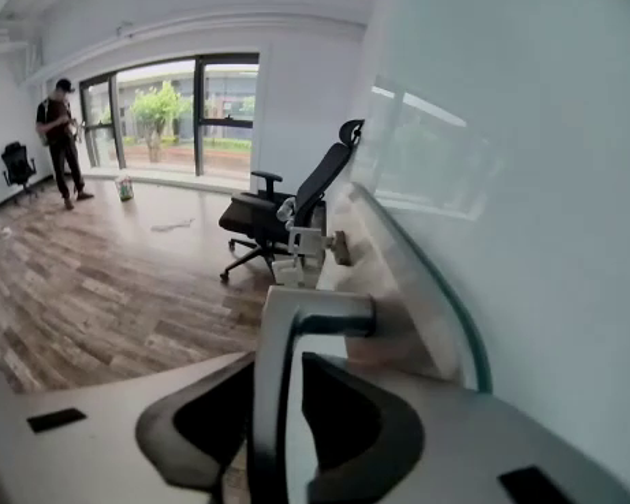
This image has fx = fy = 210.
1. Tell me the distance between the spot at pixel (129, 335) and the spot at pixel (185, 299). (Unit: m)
0.42 m.
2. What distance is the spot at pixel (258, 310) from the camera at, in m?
1.27 m.
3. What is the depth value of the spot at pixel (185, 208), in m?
2.10 m.
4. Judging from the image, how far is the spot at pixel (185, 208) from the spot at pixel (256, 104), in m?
1.50 m.
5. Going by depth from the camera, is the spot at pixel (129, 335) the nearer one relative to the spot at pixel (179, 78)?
Yep.
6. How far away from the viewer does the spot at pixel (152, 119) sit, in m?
2.26 m.
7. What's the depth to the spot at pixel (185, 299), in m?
1.18 m.
